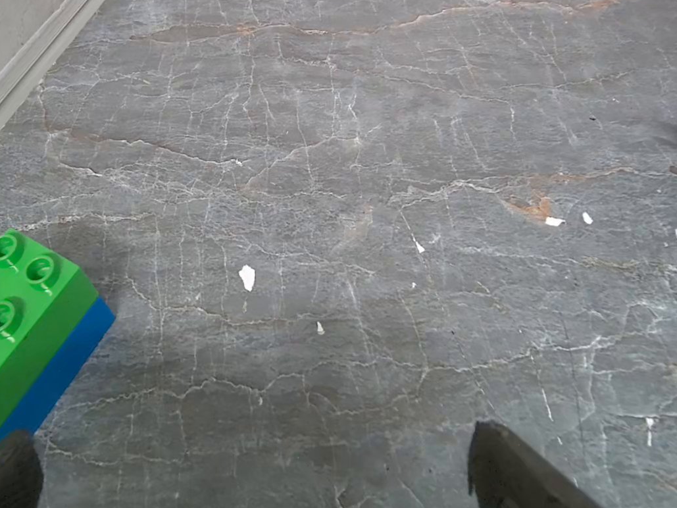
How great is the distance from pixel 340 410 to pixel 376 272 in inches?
2.06

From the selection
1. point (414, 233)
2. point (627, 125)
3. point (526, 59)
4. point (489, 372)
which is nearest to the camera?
point (489, 372)

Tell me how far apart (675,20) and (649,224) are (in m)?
0.16

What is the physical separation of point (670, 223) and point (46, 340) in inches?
9.52

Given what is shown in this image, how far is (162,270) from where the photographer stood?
17.1cm

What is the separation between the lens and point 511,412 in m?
0.16

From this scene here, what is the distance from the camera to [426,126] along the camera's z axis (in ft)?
0.74

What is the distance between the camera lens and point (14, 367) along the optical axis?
0.383 ft

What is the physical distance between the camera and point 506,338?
0.18 m

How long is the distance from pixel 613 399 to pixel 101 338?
17.8 cm

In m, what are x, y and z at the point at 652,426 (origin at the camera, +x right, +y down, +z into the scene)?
(0.097, 0.050, 0.167)

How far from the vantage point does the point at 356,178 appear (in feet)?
0.67

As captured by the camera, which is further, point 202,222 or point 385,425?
point 202,222

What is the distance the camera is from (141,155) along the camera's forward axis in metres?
0.20

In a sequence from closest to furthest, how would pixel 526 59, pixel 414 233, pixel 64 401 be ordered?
pixel 64 401 < pixel 414 233 < pixel 526 59

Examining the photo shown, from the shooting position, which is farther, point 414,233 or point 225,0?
point 225,0

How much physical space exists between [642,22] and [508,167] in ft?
0.49

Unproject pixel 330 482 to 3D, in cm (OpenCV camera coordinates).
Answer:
(-0.4, 6.5, 14.5)

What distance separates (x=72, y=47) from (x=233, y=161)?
14.1 cm

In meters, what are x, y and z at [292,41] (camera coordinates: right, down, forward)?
(-0.028, -0.119, 0.253)

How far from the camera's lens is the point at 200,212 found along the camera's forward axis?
187mm

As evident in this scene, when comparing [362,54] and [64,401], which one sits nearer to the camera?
[64,401]

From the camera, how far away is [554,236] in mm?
201
